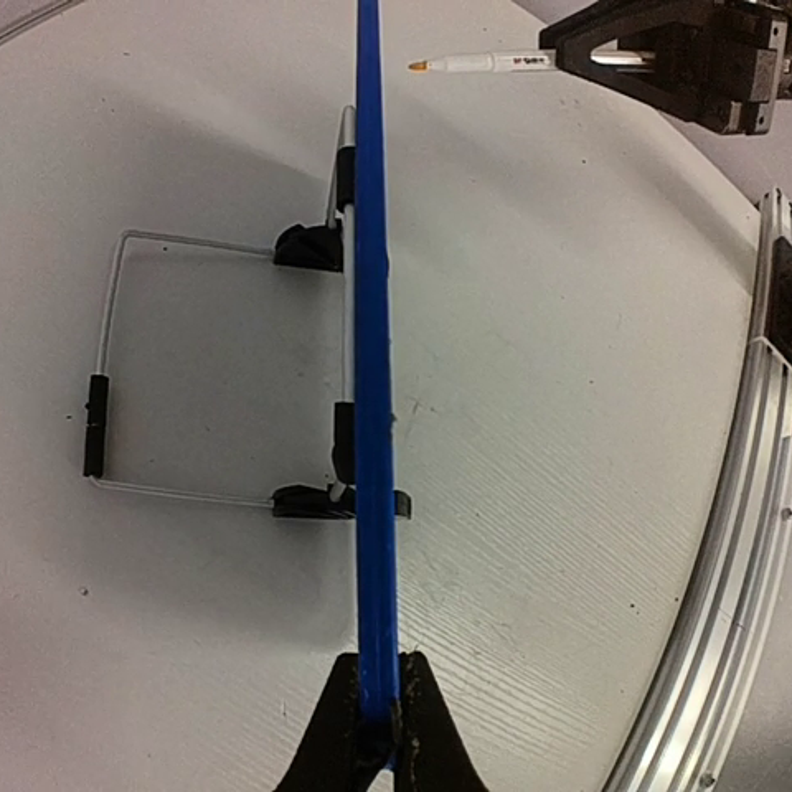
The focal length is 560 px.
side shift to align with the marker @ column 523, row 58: right by 6 centimeters
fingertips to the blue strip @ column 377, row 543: 3 centimeters
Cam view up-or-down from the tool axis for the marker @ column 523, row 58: up
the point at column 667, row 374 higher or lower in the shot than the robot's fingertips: higher
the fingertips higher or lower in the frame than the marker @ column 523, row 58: lower
